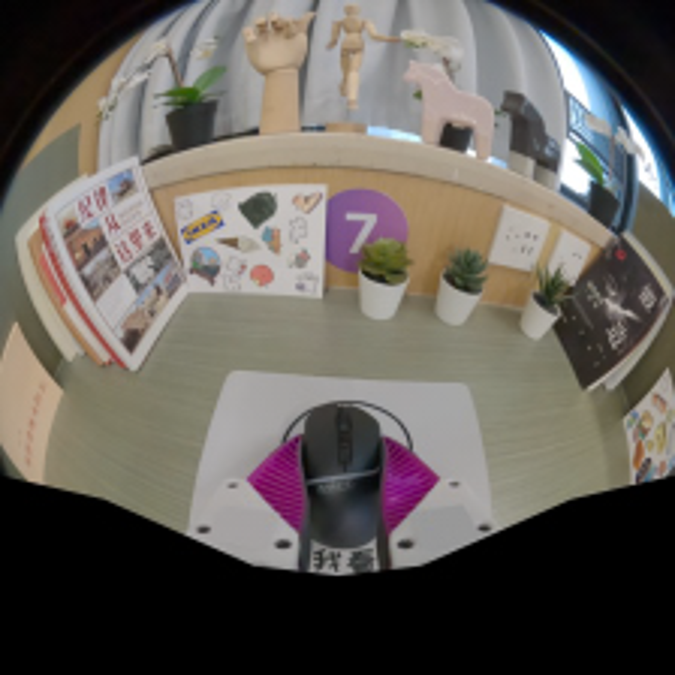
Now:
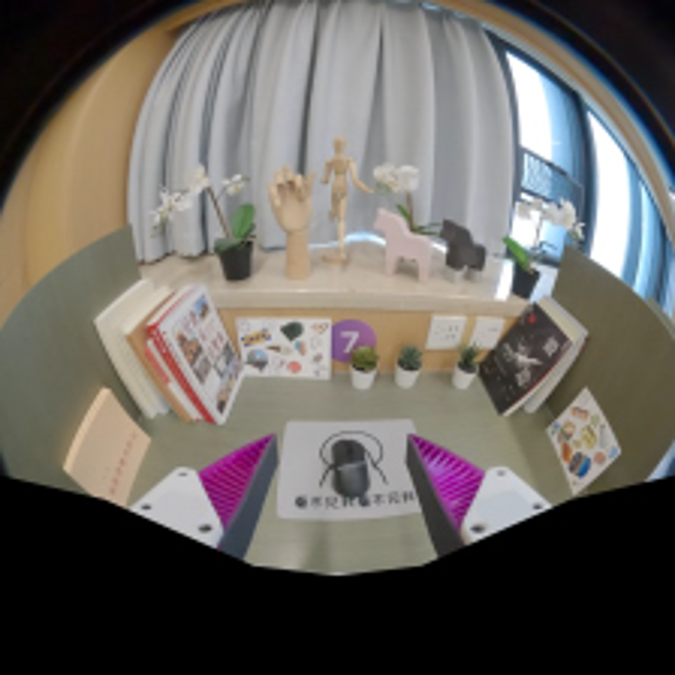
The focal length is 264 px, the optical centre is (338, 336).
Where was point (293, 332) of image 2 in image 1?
[261, 212]
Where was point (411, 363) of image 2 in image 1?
[467, 279]
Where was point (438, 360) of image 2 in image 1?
[500, 288]
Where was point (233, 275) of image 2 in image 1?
[182, 144]
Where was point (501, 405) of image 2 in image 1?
[585, 374]
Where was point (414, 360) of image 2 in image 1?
[472, 274]
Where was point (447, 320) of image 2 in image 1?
[524, 220]
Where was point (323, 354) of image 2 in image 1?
[312, 250]
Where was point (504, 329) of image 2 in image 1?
[588, 261]
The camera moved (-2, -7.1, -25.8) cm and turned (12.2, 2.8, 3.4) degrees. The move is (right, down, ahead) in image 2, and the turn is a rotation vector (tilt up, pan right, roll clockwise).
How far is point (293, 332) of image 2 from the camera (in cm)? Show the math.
Same point in image 1: (261, 212)
Lens distortion: too large to triangulate
Depth ≈ 55.8 cm
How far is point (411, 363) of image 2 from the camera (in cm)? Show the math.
Same point in image 1: (467, 279)
Lens distortion: too large to triangulate
Depth ≈ 55.5 cm
